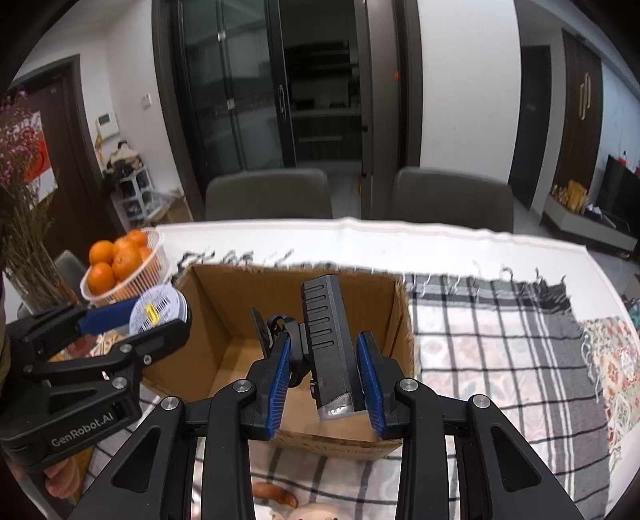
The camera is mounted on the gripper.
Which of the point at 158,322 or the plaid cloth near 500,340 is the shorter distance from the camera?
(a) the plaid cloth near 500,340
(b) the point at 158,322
(b)
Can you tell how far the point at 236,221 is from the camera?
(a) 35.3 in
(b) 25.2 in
(b)
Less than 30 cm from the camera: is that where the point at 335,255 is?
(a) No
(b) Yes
(a)
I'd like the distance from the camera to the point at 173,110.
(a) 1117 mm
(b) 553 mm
(a)
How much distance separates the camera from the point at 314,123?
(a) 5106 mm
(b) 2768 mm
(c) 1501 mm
(b)
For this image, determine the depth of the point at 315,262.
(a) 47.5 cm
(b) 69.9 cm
(a)
